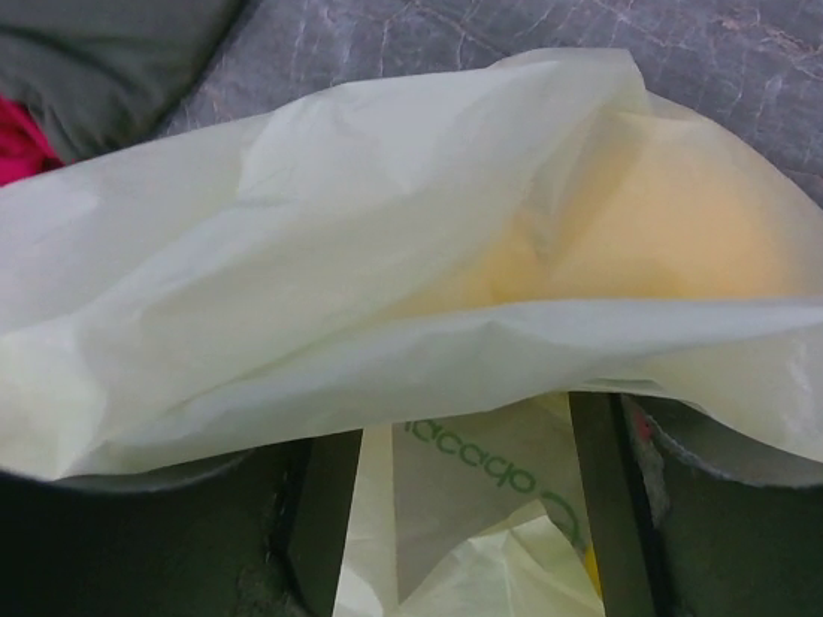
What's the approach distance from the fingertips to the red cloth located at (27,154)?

114 millimeters

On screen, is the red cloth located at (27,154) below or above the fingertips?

above

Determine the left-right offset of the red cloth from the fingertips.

186 millimeters left

